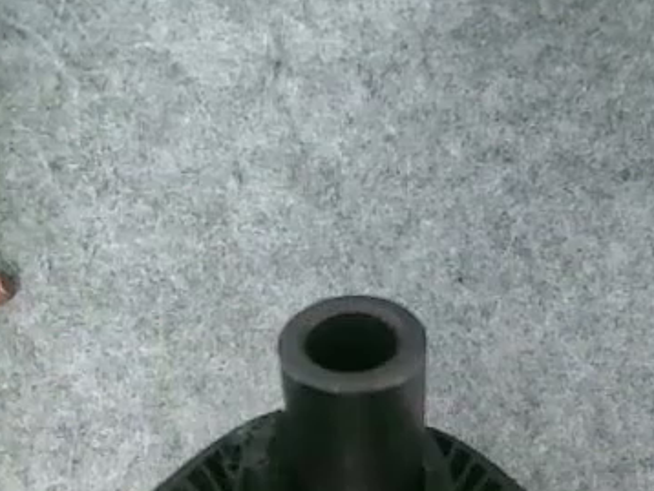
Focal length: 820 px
Work out how far the spot at pixel <326, 81> is from the camera's viewpoint. (Unit: metres)
Answer:
0.246 m
how far away is the spot at pixel <479, 369> from the camera in this shot
(Unit: metres)
Answer:
0.247 m
What distance separates the spot at pixel <479, 369> from the spot at pixel <590, 68> in metres?
Answer:
0.095 m
